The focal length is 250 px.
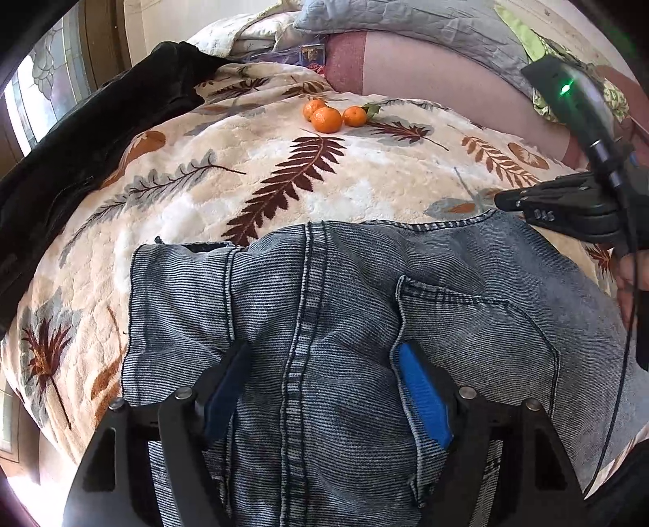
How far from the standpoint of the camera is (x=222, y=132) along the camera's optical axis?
0.237m

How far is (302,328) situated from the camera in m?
0.102

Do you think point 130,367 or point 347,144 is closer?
point 130,367

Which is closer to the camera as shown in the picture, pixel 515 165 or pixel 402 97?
pixel 515 165

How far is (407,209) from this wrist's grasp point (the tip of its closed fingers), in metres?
0.139

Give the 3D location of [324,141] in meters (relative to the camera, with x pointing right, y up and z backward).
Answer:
(0.002, 0.164, -0.266)

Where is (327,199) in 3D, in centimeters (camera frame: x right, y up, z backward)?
(0.4, 6.7, -20.4)

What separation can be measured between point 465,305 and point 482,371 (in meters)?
0.041

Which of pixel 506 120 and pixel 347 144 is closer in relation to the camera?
pixel 347 144

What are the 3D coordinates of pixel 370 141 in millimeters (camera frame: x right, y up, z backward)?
(59, 169, -270)

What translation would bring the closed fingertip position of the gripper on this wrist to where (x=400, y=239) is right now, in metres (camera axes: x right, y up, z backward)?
(0.043, 0.056, -0.001)

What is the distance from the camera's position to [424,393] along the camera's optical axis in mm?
78

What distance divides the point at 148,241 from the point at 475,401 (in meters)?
0.226

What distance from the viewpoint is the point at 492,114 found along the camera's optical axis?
409 mm

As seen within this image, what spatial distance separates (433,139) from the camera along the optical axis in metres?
0.302

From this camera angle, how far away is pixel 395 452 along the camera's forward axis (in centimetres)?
8.3

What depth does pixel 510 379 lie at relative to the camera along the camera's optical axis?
0.327ft

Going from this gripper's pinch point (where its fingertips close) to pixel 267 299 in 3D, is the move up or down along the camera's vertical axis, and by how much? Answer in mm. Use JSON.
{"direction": "up", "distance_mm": 26}

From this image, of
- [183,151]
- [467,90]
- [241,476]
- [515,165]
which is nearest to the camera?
[241,476]

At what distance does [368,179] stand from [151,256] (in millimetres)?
196

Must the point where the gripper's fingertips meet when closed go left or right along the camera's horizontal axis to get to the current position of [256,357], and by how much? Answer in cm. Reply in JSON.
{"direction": "left", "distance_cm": 2.8}

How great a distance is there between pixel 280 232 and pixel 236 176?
140 millimetres

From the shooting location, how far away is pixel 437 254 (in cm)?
13.4

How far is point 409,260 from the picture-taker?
0.126 meters

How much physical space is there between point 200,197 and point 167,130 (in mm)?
194

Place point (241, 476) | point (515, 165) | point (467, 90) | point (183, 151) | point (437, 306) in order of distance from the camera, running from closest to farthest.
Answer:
point (241, 476), point (437, 306), point (183, 151), point (515, 165), point (467, 90)

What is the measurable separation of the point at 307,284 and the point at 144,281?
0.297 feet
